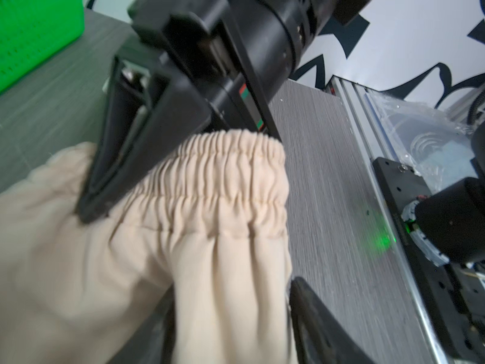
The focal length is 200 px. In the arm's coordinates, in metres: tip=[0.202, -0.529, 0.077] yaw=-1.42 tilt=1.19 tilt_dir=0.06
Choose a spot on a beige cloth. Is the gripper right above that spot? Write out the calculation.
Beige cloth: at (219, 211)
Where the gripper would land: (234, 292)
Gap right in the picture ≈ -0.013 m
Gap up in the picture ≈ 0.021 m
Picture right, in the arm's axes = (cos(yaw), sin(yaw)) = (cos(-1.42), sin(-1.42)) = (0.150, -0.989)
Picture up, in the arm's axes = (-sin(yaw), cos(yaw)) = (0.989, 0.150)
Move = gap right × picture right + gap up × picture up = -0.013 × (0.150, -0.989) + 0.021 × (0.989, 0.150) = (0.019, 0.016) m
New position = tip + move = (0.202, -0.529) + (0.019, 0.016) = (0.221, -0.513) m
Distance to move = √(0.019² + 0.016²) = 0.025 m
Lined up (within 0.02 m)? 0.025 ≥ 0.02, so no
